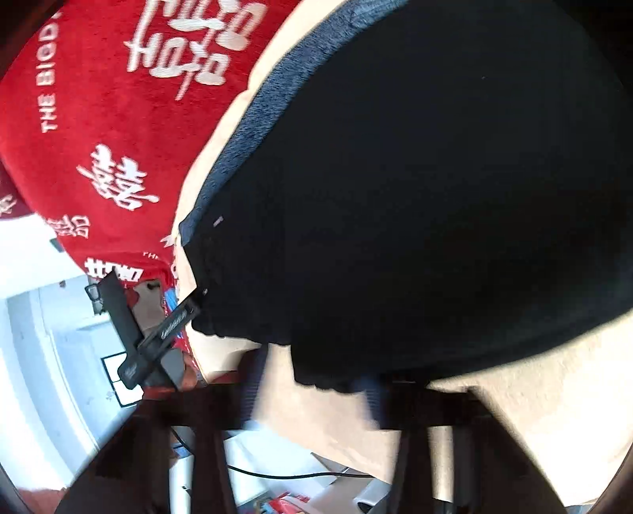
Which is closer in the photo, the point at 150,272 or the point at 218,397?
the point at 218,397

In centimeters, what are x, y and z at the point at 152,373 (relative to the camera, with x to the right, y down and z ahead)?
(-17.1, 11.3, 20.2)

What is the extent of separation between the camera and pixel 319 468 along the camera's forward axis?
898 mm

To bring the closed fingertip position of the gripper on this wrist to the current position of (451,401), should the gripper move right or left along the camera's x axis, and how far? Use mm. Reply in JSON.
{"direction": "right", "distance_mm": 43}

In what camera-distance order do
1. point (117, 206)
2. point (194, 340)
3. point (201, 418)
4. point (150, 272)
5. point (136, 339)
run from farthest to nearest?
point (150, 272)
point (194, 340)
point (117, 206)
point (136, 339)
point (201, 418)

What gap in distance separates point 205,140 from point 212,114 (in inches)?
2.44

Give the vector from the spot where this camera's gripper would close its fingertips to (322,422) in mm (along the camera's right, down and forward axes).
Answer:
(10, 120, 84)

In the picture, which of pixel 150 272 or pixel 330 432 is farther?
pixel 150 272

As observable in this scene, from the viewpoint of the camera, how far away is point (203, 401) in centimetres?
6.2

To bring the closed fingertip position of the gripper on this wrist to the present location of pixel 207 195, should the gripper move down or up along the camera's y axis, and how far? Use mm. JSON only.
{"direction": "up", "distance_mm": 130}

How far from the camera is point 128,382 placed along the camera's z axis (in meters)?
0.177

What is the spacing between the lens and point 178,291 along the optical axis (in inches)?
24.84

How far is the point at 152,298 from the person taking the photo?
122.7cm

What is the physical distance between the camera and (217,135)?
316 mm

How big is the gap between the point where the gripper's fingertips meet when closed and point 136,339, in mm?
203

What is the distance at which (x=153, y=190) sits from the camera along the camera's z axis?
1.367 feet

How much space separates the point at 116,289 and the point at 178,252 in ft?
1.282

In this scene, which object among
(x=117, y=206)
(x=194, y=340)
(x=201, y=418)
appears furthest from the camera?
(x=194, y=340)

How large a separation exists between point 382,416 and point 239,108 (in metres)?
0.342

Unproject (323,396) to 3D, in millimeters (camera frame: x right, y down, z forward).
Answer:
(11, 116, 200)

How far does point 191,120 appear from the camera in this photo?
0.932ft

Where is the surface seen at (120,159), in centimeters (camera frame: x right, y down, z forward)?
(-34.4, -19.7, 30.3)

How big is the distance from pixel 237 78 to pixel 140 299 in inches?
57.95

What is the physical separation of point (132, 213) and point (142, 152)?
23.7 cm

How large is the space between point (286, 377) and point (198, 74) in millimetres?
380

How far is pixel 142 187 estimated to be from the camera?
391 millimetres
